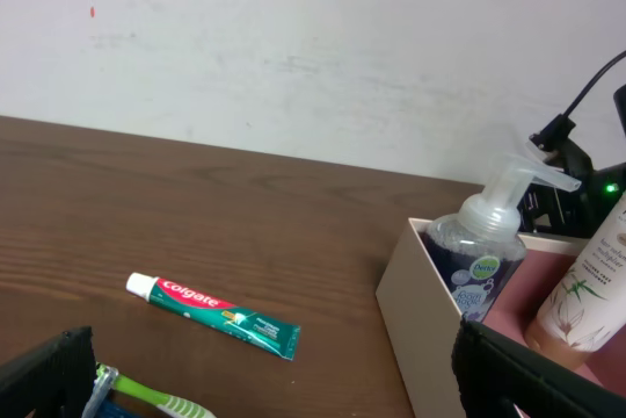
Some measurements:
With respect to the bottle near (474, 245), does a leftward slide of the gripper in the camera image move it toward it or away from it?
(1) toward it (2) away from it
(2)
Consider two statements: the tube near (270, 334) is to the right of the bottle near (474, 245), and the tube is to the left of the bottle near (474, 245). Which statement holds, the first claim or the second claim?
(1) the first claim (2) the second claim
(2)
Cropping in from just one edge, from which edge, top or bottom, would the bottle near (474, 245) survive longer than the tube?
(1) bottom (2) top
(1)
